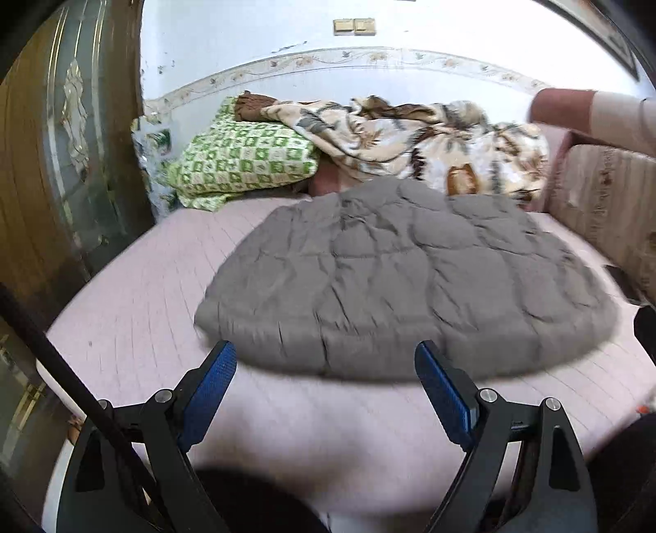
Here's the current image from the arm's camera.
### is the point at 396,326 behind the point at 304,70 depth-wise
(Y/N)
N

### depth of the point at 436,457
roughly 161 millimeters

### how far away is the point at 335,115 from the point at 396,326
roughly 787 millimeters

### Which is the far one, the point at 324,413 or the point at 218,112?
the point at 218,112

